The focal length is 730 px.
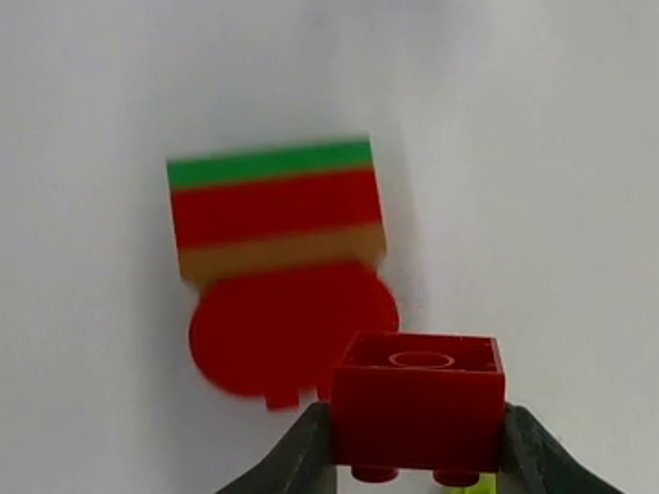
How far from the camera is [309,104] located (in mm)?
273

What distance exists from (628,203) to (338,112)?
11.2cm

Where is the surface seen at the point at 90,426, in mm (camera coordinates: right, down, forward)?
(-78, 59, 248)

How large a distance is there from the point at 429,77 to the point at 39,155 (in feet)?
0.457

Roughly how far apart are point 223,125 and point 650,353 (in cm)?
17.4

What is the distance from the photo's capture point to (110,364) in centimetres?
25.2

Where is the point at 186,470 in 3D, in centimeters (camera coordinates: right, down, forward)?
(-4.7, 7.4, 24.4)

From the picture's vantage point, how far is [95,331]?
0.255 metres

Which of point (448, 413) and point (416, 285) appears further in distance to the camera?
point (416, 285)

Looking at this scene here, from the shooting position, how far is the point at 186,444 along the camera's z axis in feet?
0.806

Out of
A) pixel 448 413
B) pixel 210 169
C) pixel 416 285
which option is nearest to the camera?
pixel 448 413

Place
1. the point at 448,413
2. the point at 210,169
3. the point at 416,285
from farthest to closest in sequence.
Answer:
the point at 416,285 → the point at 210,169 → the point at 448,413

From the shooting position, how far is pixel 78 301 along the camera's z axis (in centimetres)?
25.7

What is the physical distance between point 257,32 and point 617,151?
0.140m

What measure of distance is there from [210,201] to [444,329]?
0.090 meters

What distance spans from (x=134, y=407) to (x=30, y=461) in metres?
0.036

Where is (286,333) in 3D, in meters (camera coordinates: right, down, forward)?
(-0.013, 0.026, 0.224)

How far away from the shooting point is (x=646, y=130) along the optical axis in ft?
0.885

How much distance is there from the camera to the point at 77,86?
0.902ft

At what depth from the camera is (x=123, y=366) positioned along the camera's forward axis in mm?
252

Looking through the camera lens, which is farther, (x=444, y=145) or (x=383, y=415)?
(x=444, y=145)

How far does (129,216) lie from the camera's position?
0.866 feet

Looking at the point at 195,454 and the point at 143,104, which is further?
the point at 143,104
